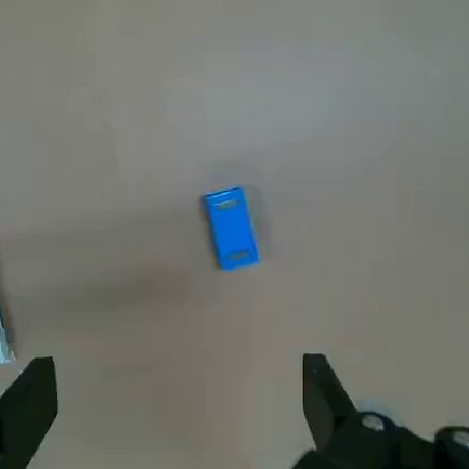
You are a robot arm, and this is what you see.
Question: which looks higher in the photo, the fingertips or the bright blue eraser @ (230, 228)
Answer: the bright blue eraser @ (230, 228)

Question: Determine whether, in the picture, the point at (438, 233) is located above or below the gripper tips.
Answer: above

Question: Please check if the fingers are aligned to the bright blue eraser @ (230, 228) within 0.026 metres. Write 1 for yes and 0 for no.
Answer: 0

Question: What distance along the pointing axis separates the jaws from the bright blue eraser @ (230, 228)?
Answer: 41.9 centimetres

